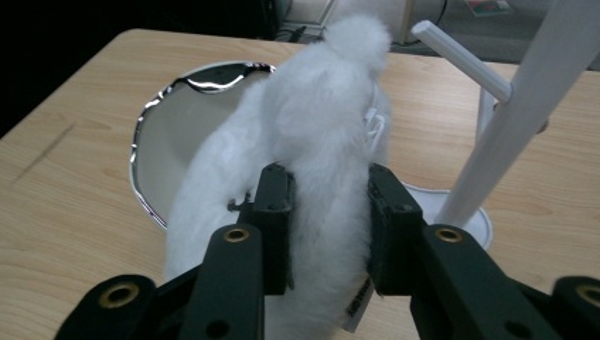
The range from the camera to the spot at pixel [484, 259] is 6.1 cm.
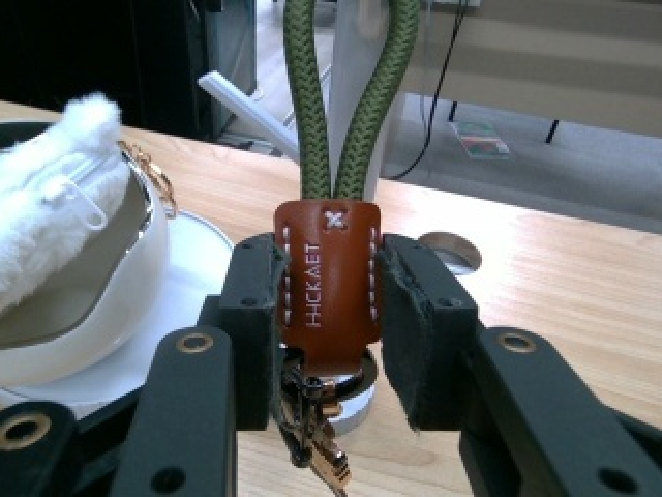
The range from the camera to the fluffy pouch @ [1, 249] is 13.6 cm.
